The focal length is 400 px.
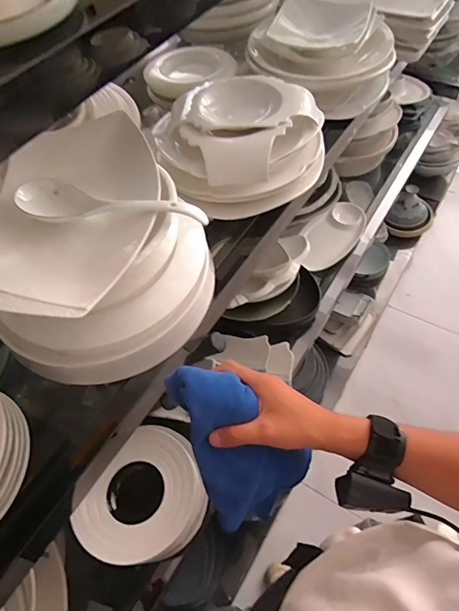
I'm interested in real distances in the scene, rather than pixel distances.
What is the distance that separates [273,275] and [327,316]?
0.63 meters

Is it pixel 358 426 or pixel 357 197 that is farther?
pixel 357 197

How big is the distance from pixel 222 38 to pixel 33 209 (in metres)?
0.90

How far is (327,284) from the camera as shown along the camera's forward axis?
1120 mm

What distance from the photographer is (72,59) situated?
5.122 ft

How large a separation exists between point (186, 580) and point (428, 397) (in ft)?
3.62

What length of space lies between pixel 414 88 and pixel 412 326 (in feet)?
2.93

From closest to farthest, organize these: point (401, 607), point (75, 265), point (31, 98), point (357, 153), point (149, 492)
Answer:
point (401, 607) → point (75, 265) → point (149, 492) → point (357, 153) → point (31, 98)

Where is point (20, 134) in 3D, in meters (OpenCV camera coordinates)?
(-0.794, -0.652, 1.517)

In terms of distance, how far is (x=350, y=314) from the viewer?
55.84 inches

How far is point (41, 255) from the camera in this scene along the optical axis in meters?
0.45

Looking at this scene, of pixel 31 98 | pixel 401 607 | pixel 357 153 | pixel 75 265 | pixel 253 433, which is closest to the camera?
pixel 401 607

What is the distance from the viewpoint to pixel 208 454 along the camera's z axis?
41.1cm

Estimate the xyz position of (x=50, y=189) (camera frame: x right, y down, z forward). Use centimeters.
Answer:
(-21.7, -14.1, 48.4)

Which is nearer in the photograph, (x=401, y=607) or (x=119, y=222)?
(x=401, y=607)

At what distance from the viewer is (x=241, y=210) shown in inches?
25.91

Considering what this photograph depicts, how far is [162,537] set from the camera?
619mm

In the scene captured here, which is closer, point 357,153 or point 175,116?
point 175,116

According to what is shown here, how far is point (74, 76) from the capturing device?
1563 mm

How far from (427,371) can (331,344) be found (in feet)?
1.62

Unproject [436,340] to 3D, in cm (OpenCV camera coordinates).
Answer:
(84.3, 14.2, 162.7)

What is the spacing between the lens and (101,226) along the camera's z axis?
46.3 cm

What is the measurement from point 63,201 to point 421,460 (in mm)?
485
